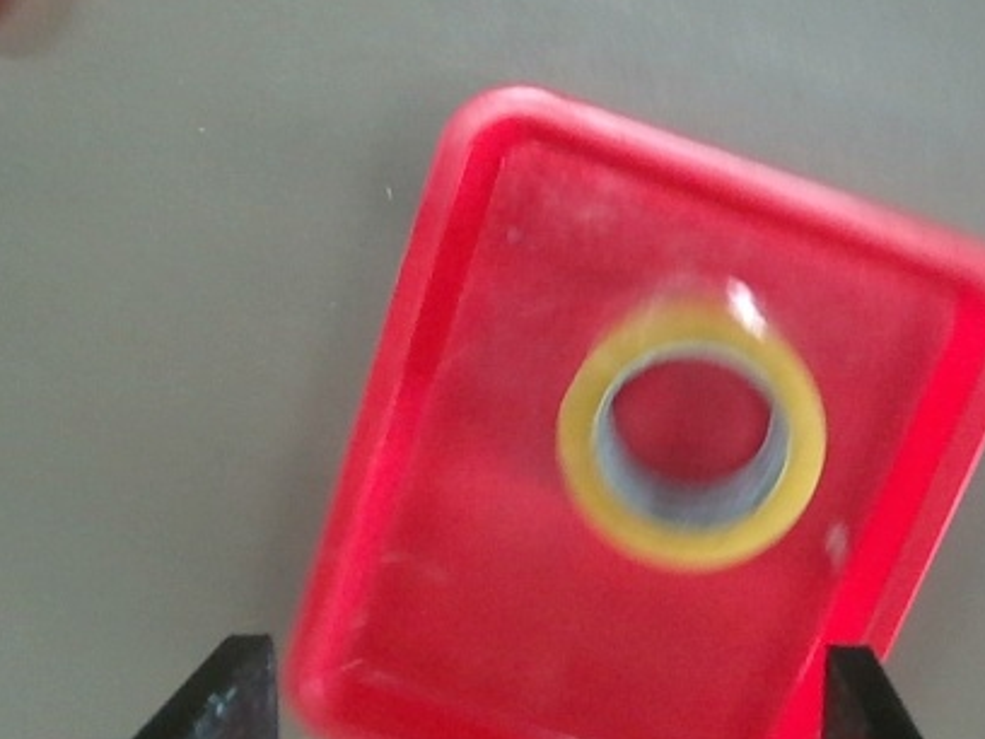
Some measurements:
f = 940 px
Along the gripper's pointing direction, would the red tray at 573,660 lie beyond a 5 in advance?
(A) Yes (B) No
A
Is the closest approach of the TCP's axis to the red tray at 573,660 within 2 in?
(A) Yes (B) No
B
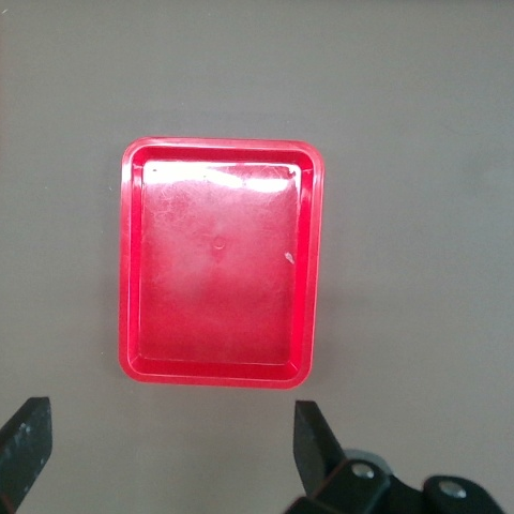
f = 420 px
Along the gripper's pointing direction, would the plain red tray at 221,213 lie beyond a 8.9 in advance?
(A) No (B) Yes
B
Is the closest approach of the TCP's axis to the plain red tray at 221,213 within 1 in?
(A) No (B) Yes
A
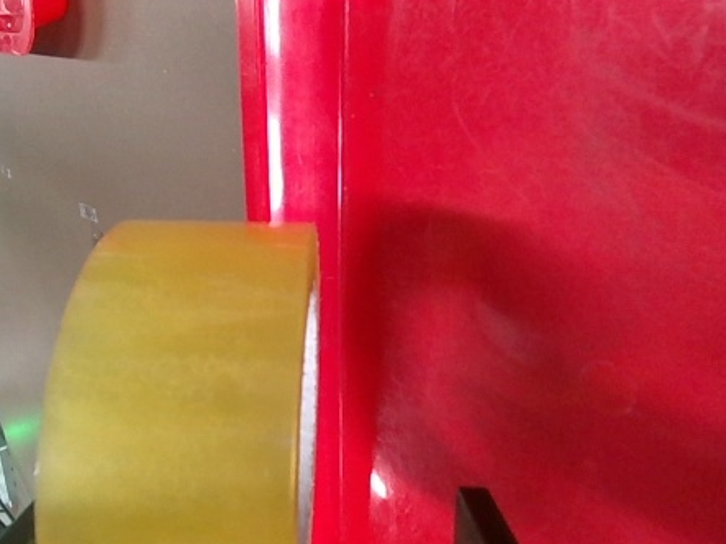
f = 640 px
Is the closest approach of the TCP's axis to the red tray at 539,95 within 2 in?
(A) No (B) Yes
A
